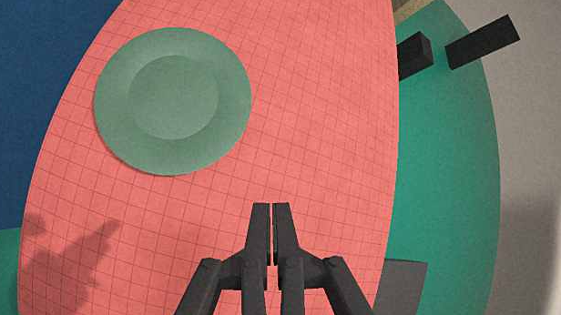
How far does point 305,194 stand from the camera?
1.326 feet

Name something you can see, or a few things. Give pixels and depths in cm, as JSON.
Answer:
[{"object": "plate", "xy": [172, 101], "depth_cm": 33.3}]

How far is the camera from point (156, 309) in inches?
10.66

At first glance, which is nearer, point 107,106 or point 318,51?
point 107,106

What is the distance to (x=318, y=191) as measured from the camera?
1.364 ft

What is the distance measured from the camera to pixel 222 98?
365mm

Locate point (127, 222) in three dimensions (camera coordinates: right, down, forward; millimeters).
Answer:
(-213, 90, 281)

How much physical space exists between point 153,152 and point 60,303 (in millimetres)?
288

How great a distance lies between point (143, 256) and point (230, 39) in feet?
1.258

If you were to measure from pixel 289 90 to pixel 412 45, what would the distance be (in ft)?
4.560

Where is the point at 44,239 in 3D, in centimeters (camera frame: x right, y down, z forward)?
(-34.2, 11.8, 21.6)

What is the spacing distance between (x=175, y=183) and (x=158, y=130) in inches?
3.18

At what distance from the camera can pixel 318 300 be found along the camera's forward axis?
37.9cm

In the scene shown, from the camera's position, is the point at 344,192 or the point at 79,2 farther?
the point at 79,2

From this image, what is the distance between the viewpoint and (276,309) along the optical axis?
1.134 feet

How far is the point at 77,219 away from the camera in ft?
0.814

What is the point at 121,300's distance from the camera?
0.252 meters

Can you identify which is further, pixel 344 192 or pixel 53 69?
pixel 53 69
